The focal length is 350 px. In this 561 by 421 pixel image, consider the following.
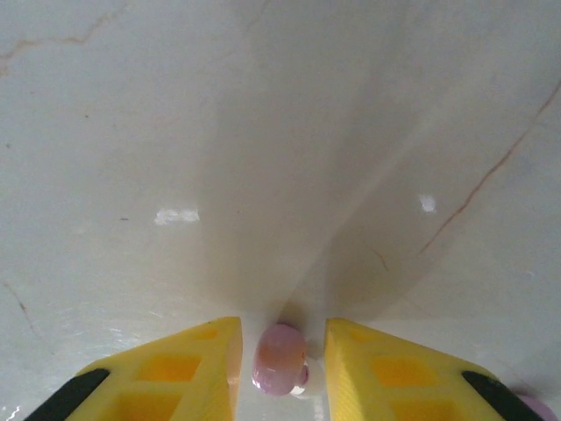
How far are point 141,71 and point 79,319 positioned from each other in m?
0.084

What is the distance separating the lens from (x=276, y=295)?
96 millimetres

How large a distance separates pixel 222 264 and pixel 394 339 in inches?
1.82

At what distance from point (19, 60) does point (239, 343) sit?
8.1cm

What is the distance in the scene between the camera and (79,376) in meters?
0.062

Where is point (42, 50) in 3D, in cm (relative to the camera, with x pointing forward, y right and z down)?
(6.8, -4.7, -3.2)

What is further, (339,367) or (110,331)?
(110,331)

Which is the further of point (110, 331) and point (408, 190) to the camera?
point (110, 331)

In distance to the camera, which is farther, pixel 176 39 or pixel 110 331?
pixel 110 331

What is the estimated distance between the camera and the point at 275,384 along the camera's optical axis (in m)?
0.092

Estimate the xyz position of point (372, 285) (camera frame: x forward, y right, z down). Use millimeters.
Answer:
(91, 25, 20)

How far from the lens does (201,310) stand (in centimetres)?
10.2

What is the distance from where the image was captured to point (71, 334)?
0.376 feet

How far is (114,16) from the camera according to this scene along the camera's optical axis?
0.210 ft

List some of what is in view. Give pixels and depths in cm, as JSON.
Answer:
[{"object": "lilac earbud", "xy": [279, 360], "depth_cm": 9.1}, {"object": "table", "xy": [263, 132], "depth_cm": 7.3}]

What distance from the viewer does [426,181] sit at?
7.5 cm

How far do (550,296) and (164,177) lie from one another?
101 millimetres

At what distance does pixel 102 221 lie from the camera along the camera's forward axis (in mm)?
89
